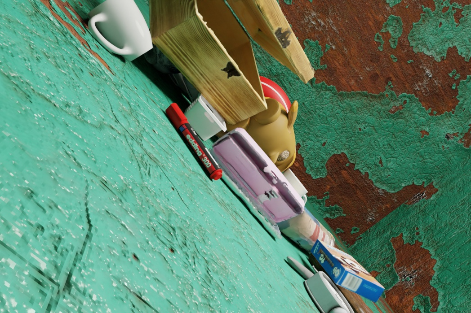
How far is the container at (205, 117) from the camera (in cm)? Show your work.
Edges: (196, 98), (225, 131)
Physical size across the line of sight ~ 8.8 cm
Apparent size = sqrt((225 - 196)**2 + (131 - 98)**2) = 44 px
Focal length ~ 410 px
Depth = focal length * physical size / apparent size = 410 * 8.8 / 44 = 82.0 cm
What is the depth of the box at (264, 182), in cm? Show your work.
Edges: (219, 137), (289, 219)
Physical size across the line of sight ~ 18.9 cm
Apparent size = sqrt((289 - 219)**2 + (219 - 137)**2) = 108 px
Depth = focal length * physical size / apparent size = 410 * 18.9 / 108 = 71.7 cm
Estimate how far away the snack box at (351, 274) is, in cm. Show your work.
Edges: (314, 243), (377, 300)
Physical size across the line of sight ~ 16.2 cm
Apparent size = sqrt((377 - 314)**2 + (300 - 243)**2) = 85 px
Depth = focal length * physical size / apparent size = 410 * 16.2 / 85 = 78.1 cm
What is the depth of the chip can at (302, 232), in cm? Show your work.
Edges: (278, 224), (334, 245)
Physical size across the line of sight ~ 13.5 cm
Apparent size = sqrt((334 - 278)**2 + (245 - 224)**2) = 60 px
Depth = focal length * physical size / apparent size = 410 * 13.5 / 60 = 92.2 cm
